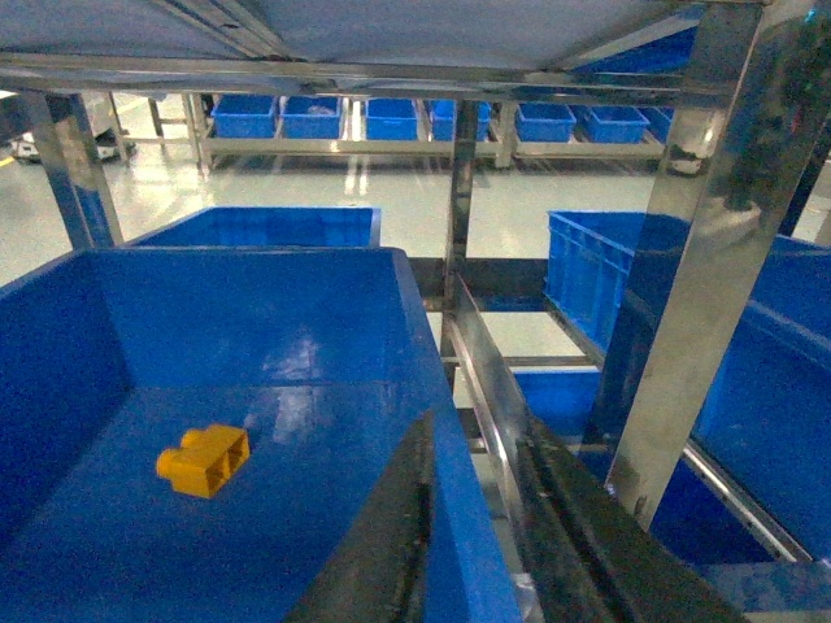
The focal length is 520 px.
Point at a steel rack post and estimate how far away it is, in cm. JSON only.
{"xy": [688, 260], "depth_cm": 21.6}
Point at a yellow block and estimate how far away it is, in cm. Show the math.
Location: (205, 458)
Endpoints: (184, 435), (228, 479)
Size in pixels = sqrt((228 - 184)^2 + (479 - 435)^2) = 62 px
True size: about 5.9 cm
Depth = focal length * true size / size in pixels = 520 * 5.9 / 62 = 49.5 cm
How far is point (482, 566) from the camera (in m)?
0.195
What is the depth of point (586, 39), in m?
0.286
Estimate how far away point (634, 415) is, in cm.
26.4
